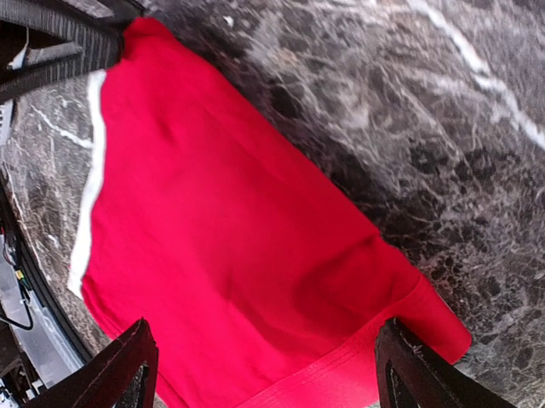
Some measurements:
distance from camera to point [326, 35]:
95 mm
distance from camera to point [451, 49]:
75 mm
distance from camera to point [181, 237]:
133 mm
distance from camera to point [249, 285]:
117 mm
